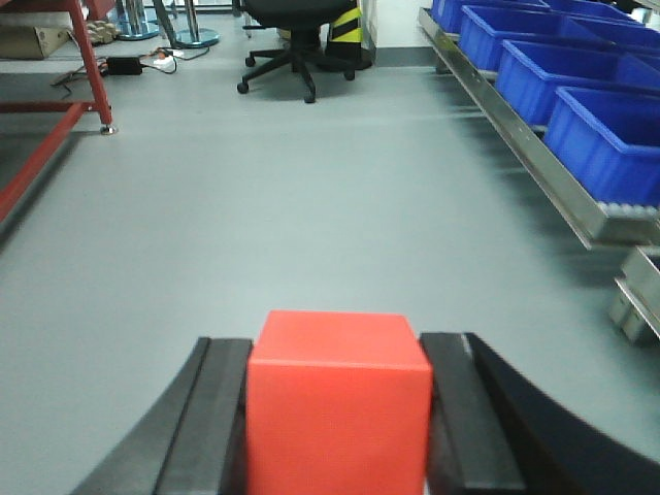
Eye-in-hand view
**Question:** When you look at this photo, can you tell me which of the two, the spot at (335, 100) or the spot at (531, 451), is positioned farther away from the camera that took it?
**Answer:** The spot at (335, 100)

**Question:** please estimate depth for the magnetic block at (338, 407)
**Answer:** 0.3 feet

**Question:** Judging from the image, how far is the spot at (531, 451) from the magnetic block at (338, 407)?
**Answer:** 0.1 feet

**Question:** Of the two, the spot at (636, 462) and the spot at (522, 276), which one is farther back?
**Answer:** The spot at (522, 276)

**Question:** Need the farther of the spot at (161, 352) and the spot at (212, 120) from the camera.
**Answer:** The spot at (212, 120)

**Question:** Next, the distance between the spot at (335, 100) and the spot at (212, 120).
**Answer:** 2.1 feet

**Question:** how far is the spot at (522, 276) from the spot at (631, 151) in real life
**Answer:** 1.7 feet

